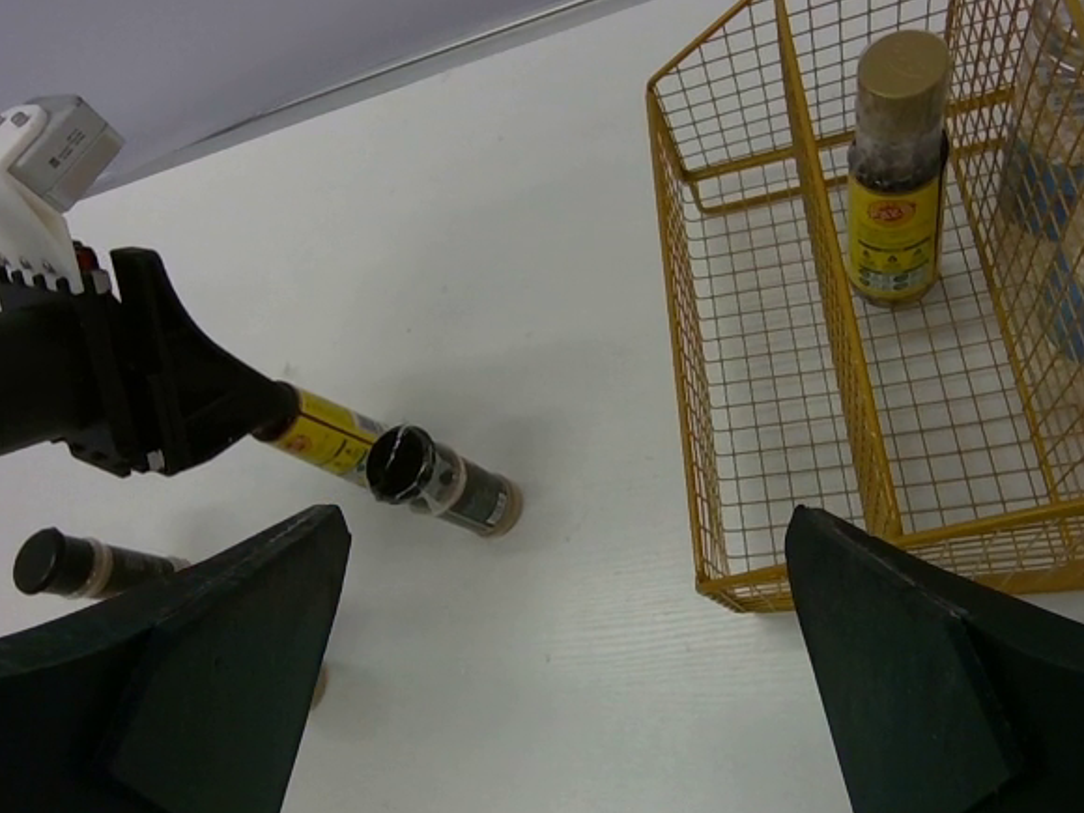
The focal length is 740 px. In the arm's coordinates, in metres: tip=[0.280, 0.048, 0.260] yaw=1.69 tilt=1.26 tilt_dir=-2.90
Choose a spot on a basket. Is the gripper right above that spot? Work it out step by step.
Basket: at (718, 589)
Going straight down, the gripper lands at: (757, 633)
Error right in the image ≈ 0.004 m
Error up in the image ≈ 0.006 m
Image right, in the arm's axes = (cos(yaw), sin(yaw)) = (cos(1.69), sin(1.69)) = (-0.119, 0.993)
Image up, in the arm's axes = (-sin(yaw), cos(yaw)) = (-0.993, -0.119)
Move = error right · image right + error up · image up = 0.004 · (-0.119, 0.993) + 0.006 · (-0.993, -0.119) = (-0.006, 0.003) m
Goal = tip + move = (0.280, 0.048) + (-0.006, 0.003) = (0.274, 0.051) m
Distance to move = √((-0.006)² + 0.003²) = 0.007 m
Lined up (within 0.02 m)? 0.007 < 0.02, so yes
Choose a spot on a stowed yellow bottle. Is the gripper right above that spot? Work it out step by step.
Stowed yellow bottle: at (898, 165)
Going straight down, the gripper lands at: (757, 633)
Error right in the image ≈ 0.087 m
Error up in the image ≈ 0.150 m
Image right, in the arm's axes = (cos(yaw), sin(yaw)) = (cos(1.69), sin(1.69)) = (-0.119, 0.993)
Image up, in the arm's axes = (-sin(yaw), cos(yaw)) = (-0.993, -0.119)
Move = error right · image right + error up · image up = 0.087 · (-0.119, 0.993) + 0.150 · (-0.993, -0.119) = (-0.159, 0.069) m
Goal = tip + move = (0.280, 0.048) + (-0.159, 0.069) = (0.121, 0.117) m
Distance to move = √((-0.159)² + 0.069²) = 0.173 m
Lined up (within 0.02 m)? 0.173 ≥ 0.02, so no
